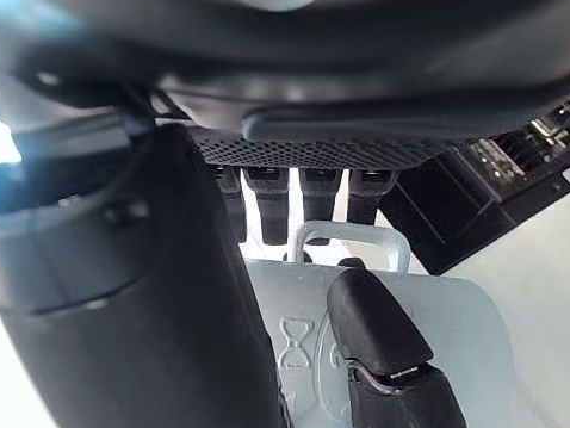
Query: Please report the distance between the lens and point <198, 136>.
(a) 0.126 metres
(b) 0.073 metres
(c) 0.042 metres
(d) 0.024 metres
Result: (b)
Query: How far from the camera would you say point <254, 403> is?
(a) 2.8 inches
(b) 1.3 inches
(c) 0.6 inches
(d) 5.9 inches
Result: (a)
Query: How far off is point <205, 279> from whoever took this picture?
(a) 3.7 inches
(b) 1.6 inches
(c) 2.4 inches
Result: (c)
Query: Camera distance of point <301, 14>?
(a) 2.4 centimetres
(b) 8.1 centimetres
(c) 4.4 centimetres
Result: (c)
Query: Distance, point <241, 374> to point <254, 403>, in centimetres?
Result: 0.8 centimetres
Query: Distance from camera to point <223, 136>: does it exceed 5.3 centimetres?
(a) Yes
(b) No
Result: (a)
